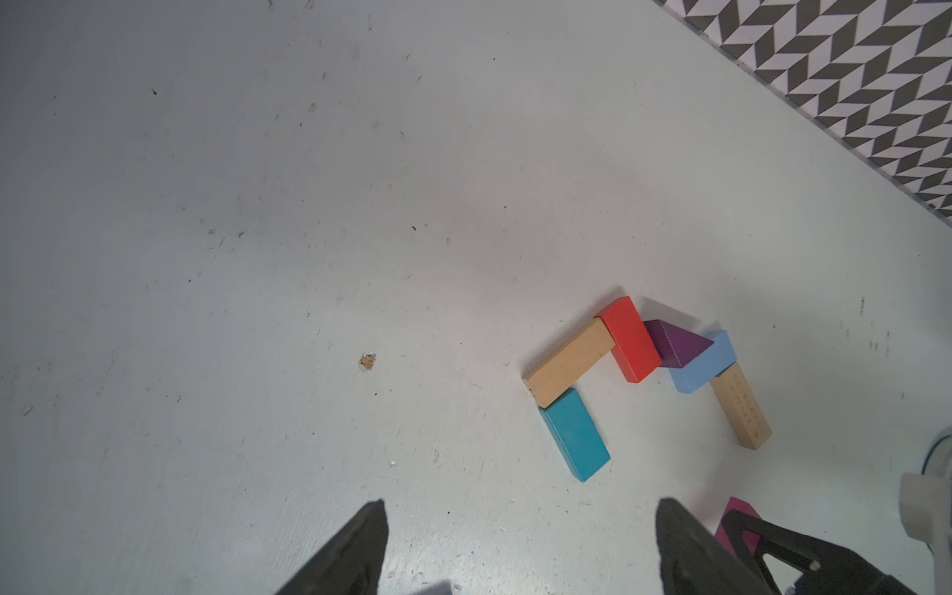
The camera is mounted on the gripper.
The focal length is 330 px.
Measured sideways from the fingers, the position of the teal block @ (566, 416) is 2 in right.
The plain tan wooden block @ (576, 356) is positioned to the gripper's right.
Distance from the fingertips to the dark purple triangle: 9 in.
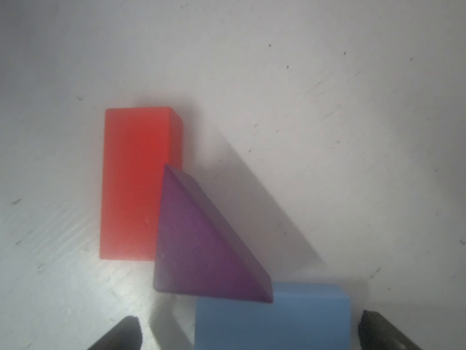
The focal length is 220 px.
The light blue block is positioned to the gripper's right.
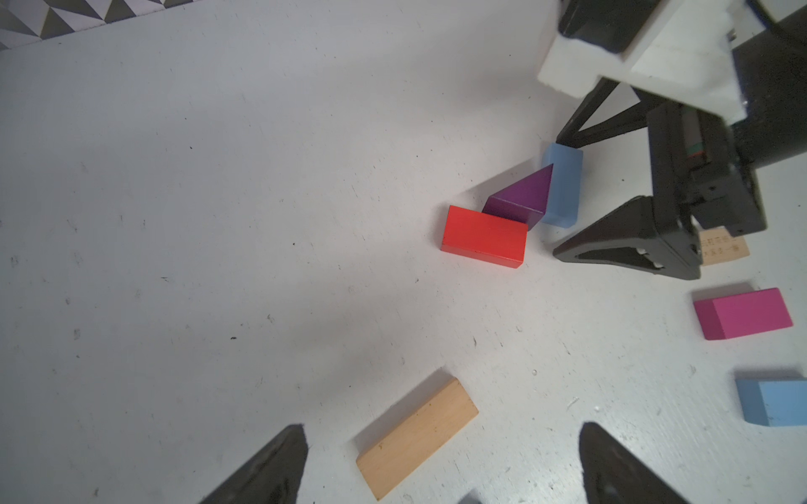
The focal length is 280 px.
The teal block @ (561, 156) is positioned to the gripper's right.
